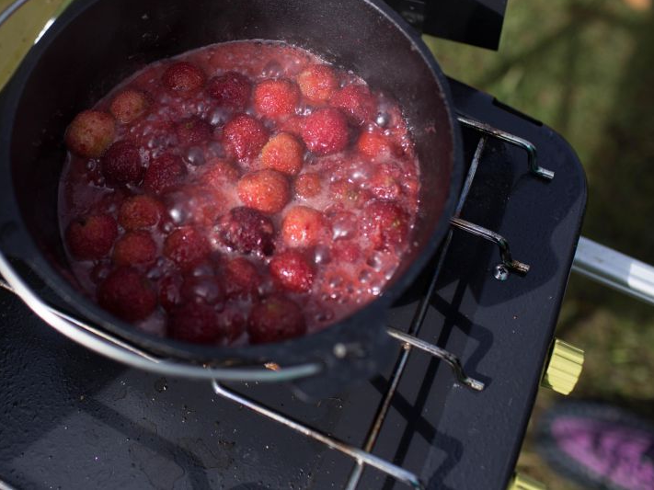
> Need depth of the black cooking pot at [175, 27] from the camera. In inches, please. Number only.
25.2
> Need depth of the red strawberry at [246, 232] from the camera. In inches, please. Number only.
22.9
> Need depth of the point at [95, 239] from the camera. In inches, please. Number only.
23.0
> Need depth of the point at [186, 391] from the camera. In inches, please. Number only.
22.9
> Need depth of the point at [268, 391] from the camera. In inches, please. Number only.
22.8
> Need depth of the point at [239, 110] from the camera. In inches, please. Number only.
25.0
